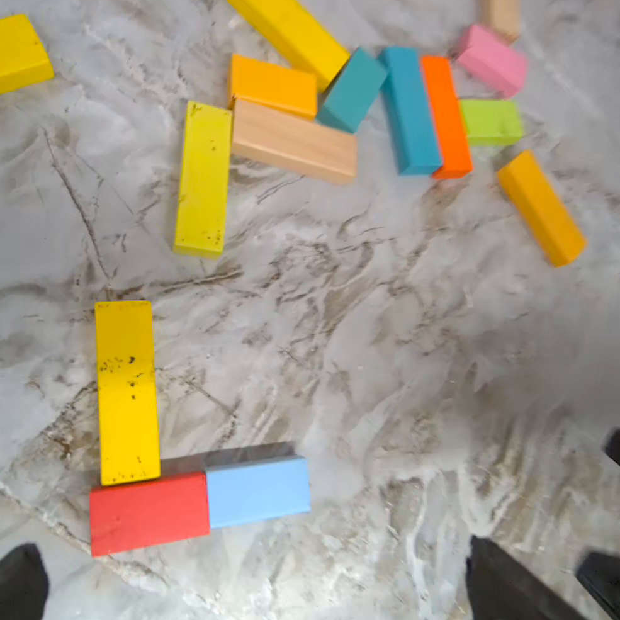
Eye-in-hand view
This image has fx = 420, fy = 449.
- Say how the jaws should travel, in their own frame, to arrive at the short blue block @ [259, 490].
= Right by 3 mm, down by 96 mm, forward by 110 mm
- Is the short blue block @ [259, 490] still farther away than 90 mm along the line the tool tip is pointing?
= Yep
